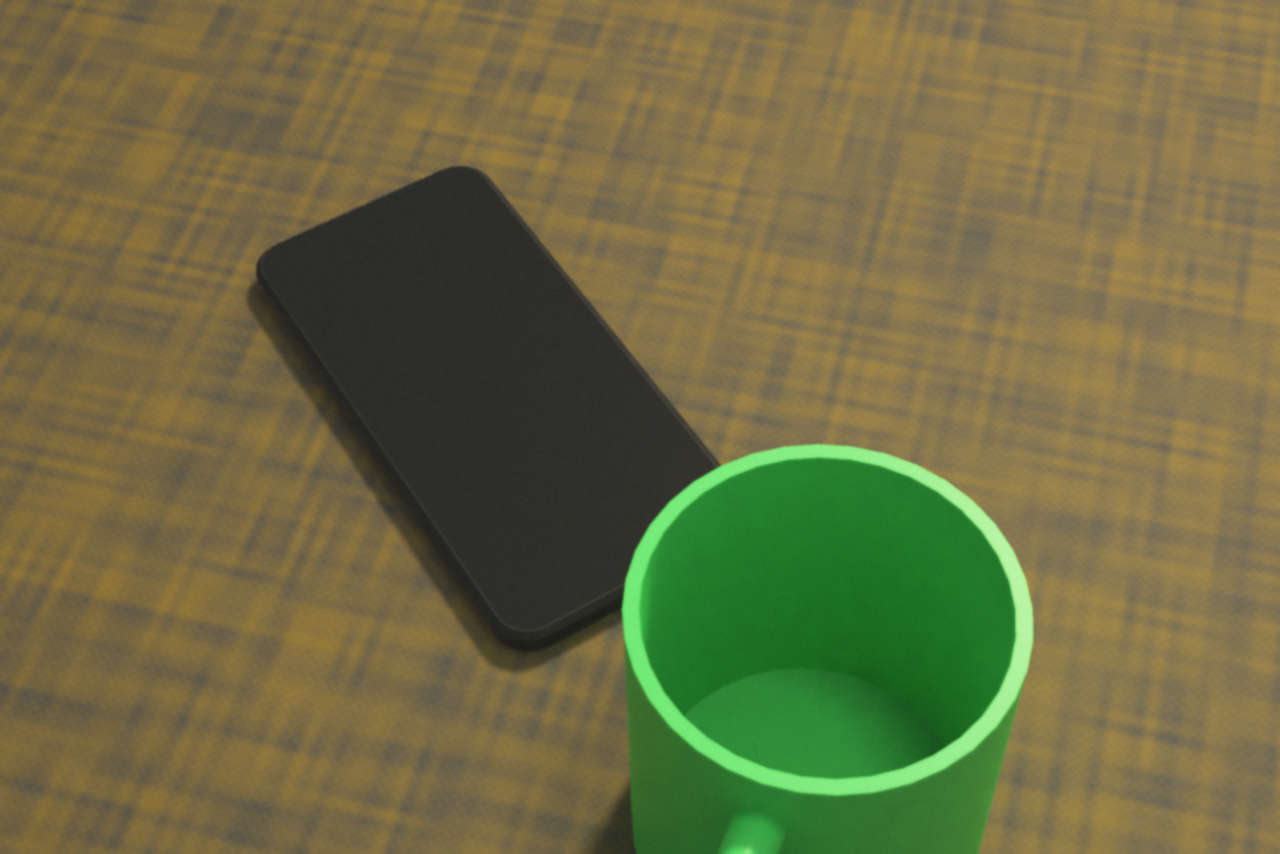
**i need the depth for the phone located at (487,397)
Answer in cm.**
The phone located at (487,397) has a depth from the camera of 51.4 cm.

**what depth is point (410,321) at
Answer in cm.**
The distance from the camera to point (410,321) comes out to 52.9 cm.

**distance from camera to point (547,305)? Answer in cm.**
The distance from the camera to point (547,305) is 53.1 cm.

